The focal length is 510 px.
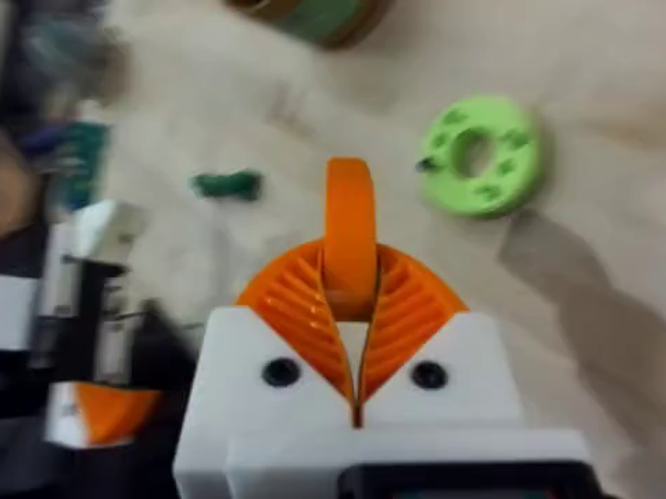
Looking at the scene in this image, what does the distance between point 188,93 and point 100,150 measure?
0.820 feet

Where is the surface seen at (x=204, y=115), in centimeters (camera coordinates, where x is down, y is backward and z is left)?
(-16.8, -63.6, 16.0)

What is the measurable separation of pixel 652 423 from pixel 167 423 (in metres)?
0.462

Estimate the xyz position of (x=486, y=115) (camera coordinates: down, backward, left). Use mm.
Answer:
(-96, -358, -109)

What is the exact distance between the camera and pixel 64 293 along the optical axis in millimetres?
395

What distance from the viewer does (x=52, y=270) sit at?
0.394 m

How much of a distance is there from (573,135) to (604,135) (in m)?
0.019

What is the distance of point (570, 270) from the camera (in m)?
0.319

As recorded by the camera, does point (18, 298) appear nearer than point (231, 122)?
Yes

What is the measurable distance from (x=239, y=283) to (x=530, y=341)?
1.029 feet

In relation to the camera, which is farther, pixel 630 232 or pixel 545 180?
pixel 545 180

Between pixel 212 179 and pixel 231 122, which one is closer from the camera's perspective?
pixel 212 179

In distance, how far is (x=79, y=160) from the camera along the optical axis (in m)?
0.842

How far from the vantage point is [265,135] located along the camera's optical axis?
54.9cm

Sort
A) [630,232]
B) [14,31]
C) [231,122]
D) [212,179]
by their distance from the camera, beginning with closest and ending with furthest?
[630,232], [212,179], [231,122], [14,31]

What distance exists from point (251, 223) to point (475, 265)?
0.863 ft

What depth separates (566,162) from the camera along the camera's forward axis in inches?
13.11

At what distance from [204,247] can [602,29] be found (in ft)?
1.460

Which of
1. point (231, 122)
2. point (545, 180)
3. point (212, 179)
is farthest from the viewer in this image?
point (231, 122)

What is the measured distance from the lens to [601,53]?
332 millimetres

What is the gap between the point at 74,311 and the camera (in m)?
0.397

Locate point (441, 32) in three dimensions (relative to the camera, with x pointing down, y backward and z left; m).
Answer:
(-0.182, -0.421, -0.091)

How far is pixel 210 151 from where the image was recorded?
61.7cm
